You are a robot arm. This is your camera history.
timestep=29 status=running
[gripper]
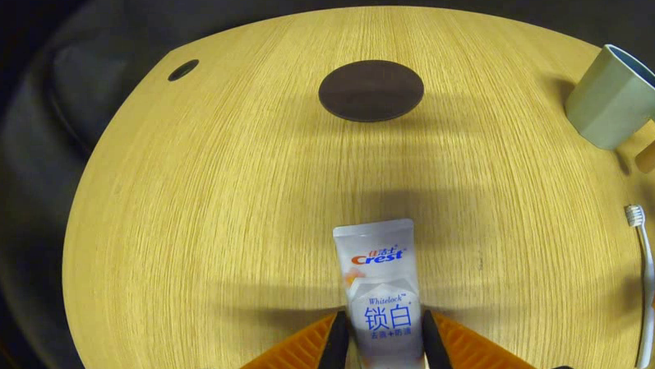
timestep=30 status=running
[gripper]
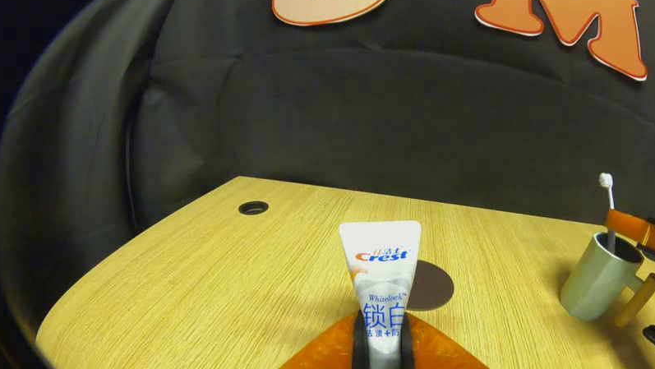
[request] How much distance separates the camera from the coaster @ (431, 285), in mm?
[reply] 264 millimetres
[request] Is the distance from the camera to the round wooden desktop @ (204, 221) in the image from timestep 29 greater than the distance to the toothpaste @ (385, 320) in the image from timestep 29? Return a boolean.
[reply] True
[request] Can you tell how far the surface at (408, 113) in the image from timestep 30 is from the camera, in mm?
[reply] 433 millimetres
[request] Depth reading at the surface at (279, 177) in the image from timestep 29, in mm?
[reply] 189 millimetres
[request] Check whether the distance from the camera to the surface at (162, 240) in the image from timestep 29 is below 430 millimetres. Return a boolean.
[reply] True
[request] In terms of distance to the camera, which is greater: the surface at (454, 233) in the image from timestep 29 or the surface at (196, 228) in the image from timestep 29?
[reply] The surface at (196, 228) in the image from timestep 29
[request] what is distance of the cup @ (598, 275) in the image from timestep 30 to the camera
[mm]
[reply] 143 millimetres
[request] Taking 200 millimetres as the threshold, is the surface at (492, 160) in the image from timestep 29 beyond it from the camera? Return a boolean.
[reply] False
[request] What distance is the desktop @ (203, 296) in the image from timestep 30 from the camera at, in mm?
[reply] 246 millimetres
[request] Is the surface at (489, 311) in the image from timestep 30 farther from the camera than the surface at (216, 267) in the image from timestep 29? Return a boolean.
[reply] True
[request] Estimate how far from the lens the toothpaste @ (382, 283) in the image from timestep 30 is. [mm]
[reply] 108 millimetres
